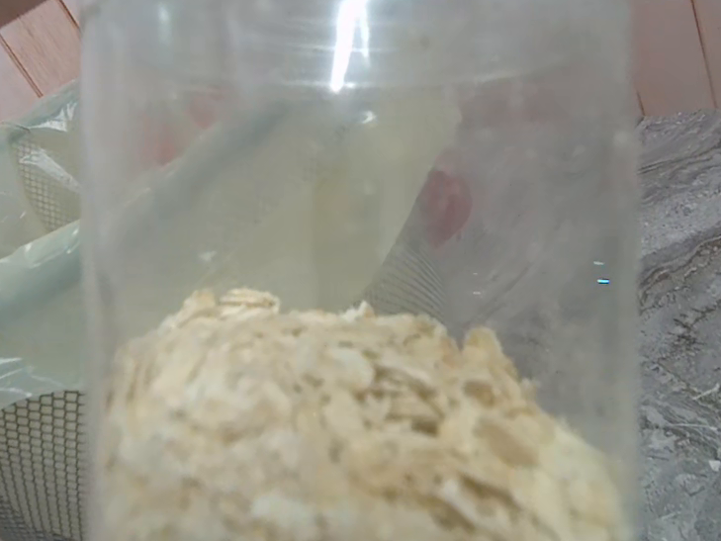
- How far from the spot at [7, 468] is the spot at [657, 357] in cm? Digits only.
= 36.5
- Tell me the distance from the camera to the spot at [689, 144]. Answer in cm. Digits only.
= 56.4
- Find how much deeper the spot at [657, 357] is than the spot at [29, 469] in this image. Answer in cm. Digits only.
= 22.1
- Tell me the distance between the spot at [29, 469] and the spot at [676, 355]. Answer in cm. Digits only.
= 36.5
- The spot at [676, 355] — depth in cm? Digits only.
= 42.0
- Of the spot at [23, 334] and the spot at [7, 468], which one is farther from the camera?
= spot at [7, 468]
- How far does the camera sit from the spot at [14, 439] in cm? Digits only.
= 19.2
